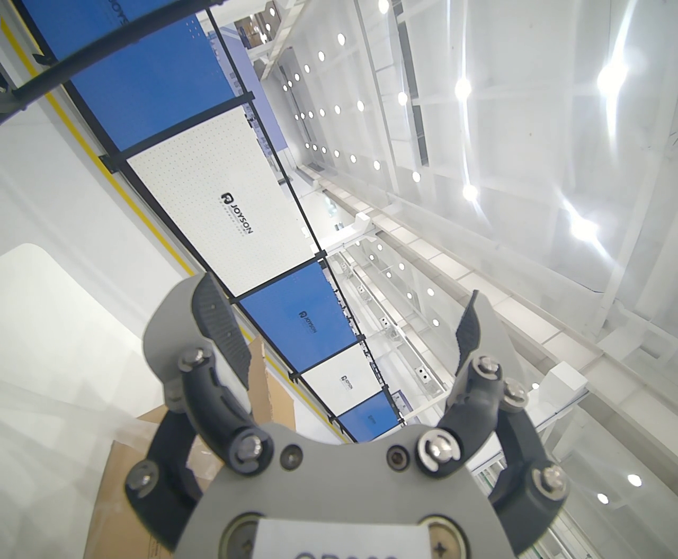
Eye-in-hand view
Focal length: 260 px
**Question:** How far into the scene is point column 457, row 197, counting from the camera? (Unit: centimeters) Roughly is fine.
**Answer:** 634

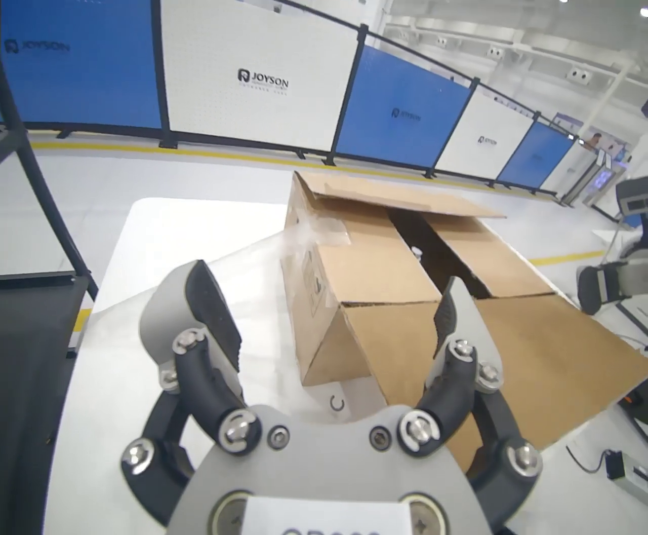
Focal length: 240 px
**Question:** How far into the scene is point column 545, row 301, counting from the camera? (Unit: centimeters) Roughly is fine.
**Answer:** 27

